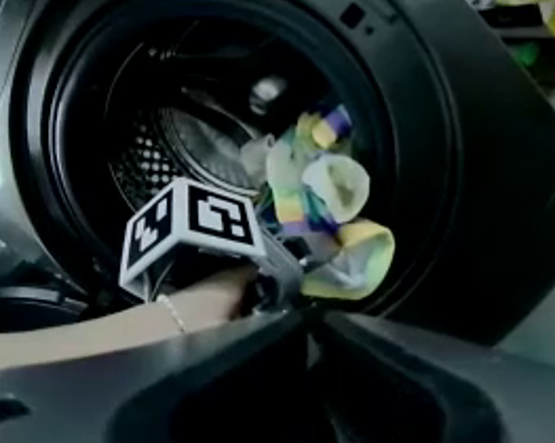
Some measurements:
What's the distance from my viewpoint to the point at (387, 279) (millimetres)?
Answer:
About 373 mm
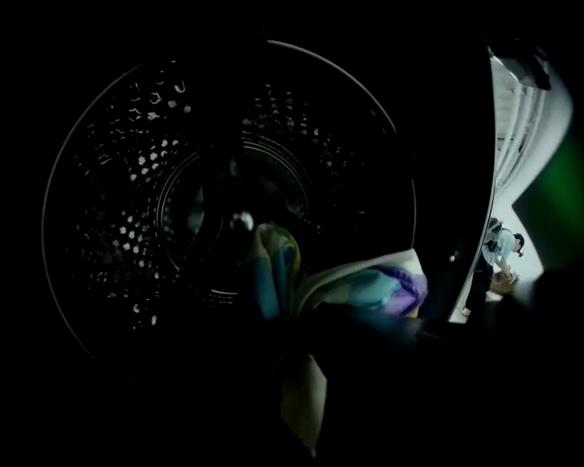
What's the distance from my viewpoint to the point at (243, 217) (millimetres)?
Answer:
About 424 mm
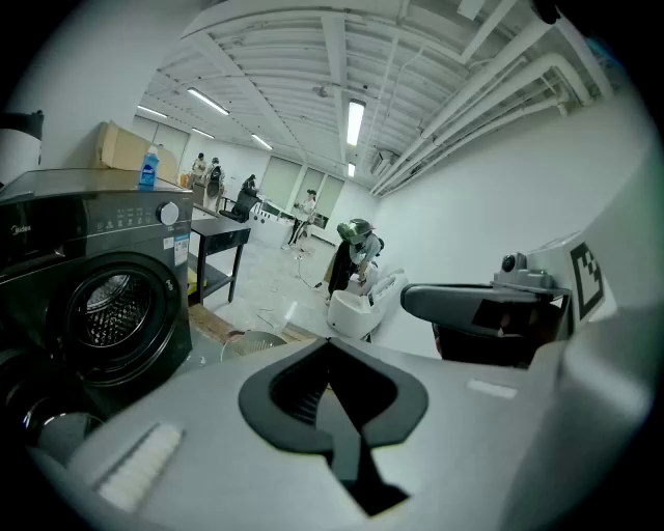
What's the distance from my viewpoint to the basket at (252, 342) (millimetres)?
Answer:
About 689 mm
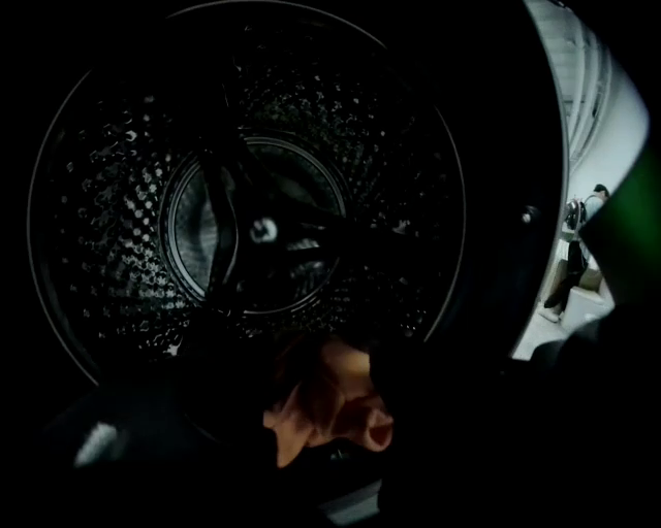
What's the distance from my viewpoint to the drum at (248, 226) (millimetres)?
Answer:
About 372 mm
